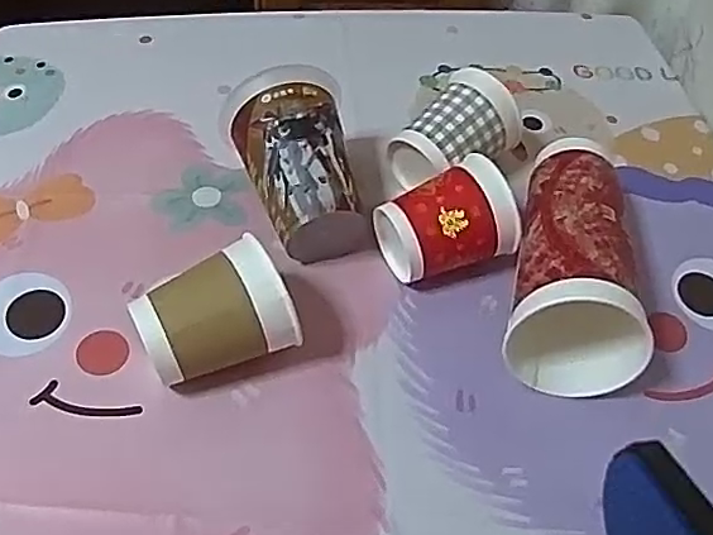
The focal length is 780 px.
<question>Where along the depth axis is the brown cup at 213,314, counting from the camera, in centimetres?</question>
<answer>46.4</answer>
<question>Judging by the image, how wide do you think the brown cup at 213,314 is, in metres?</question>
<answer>0.093</answer>
